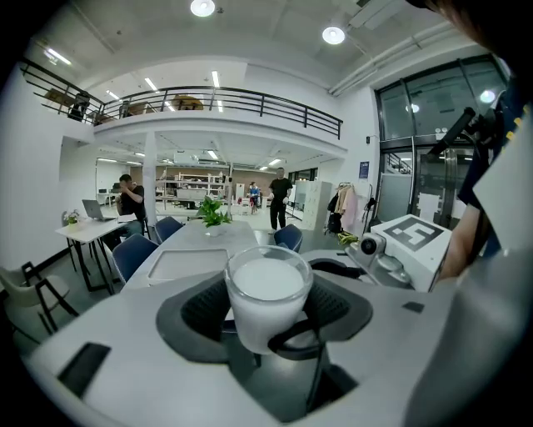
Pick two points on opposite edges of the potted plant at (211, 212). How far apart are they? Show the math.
True size ≈ 27.1 cm
Edges: (204, 198), (221, 229)
Size in the image = sqrt((221 - 204)^2 + (229 - 198)^2) = 35 px
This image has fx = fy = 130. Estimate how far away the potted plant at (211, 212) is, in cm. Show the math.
Depth = focal length * true size / size in the image = 130 * 27.1 / 35 = 100.7 cm
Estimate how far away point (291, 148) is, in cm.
426.0
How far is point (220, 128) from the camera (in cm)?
253.8
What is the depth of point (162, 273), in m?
0.46
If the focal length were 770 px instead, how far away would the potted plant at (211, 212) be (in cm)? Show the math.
Depth = focal length * true size / size in the image = 770 * 27.1 / 35 = 596.2 cm
